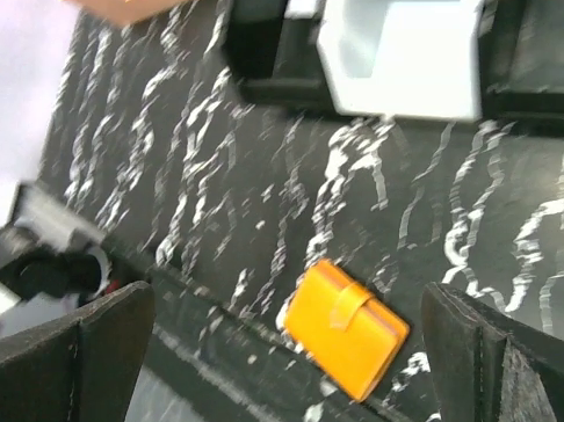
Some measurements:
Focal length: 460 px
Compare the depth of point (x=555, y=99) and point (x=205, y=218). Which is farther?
Point (x=205, y=218)
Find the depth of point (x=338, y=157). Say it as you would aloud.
Forty-three centimetres
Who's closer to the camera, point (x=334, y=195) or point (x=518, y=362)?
Point (x=518, y=362)
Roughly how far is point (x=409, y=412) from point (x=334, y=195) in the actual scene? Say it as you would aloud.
Twenty centimetres
